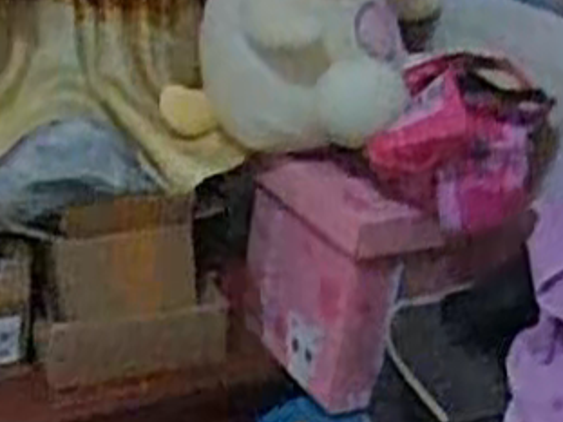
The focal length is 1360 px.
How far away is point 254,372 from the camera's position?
156.0cm

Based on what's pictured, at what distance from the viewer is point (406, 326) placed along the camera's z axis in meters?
1.363

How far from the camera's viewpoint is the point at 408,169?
56.29 inches

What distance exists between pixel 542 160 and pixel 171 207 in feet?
1.293

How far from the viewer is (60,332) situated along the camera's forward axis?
149.1 centimetres

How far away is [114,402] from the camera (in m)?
1.514

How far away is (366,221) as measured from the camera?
1424mm

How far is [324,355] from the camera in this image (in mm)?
1534

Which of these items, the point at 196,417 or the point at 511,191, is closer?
the point at 511,191

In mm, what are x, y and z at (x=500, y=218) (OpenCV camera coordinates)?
(224, 8, 1418)

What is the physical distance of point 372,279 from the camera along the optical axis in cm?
146.7

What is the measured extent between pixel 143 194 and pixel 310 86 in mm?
216

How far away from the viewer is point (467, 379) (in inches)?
54.10

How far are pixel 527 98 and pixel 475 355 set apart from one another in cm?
27.0

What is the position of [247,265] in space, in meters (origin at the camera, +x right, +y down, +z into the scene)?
(-0.039, 0.061, 1.538)

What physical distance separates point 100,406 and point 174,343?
10.9cm

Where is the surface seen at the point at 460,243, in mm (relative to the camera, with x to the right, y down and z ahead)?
(184, 34, 1426)

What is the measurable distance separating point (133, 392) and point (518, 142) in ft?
1.640

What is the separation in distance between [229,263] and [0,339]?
0.878ft
